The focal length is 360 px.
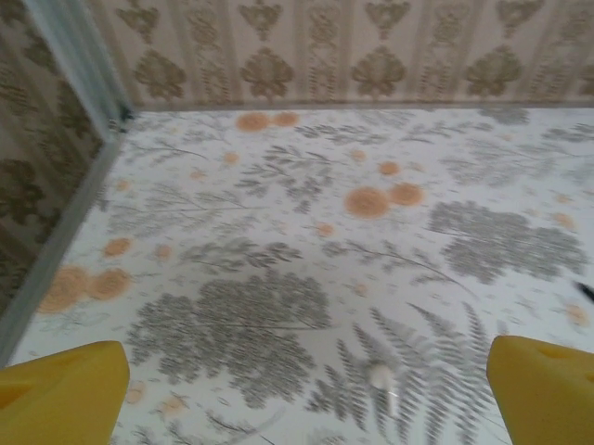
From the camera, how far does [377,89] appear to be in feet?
1.56

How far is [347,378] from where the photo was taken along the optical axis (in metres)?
0.25

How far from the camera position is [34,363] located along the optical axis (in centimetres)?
7.5

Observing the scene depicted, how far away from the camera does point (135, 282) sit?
307 mm

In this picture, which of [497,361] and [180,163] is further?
[180,163]

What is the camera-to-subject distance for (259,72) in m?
0.47

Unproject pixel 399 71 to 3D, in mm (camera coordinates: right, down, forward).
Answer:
(126, -192, 456)

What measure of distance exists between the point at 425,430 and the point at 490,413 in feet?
0.15

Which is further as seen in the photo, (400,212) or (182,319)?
(400,212)

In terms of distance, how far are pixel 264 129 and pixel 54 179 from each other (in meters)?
0.25

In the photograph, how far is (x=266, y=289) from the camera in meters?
0.30

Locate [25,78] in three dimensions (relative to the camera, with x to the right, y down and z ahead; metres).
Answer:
(-0.286, -0.151, 0.373)

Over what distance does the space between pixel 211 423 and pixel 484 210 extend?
0.963ft

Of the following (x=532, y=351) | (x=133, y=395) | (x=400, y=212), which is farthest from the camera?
(x=400, y=212)

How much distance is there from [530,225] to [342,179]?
7.05 inches

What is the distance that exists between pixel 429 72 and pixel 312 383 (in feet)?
1.30

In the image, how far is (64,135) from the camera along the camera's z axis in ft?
1.41

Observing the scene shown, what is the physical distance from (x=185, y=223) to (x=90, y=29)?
0.28 m

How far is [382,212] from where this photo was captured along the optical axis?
13.54 inches

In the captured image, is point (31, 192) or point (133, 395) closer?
point (133, 395)

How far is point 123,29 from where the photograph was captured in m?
0.43

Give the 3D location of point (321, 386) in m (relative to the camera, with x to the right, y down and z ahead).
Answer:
(0.015, 0.113, 0.249)

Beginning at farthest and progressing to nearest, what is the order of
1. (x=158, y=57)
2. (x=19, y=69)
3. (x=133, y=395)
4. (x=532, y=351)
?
(x=158, y=57) > (x=19, y=69) > (x=133, y=395) > (x=532, y=351)
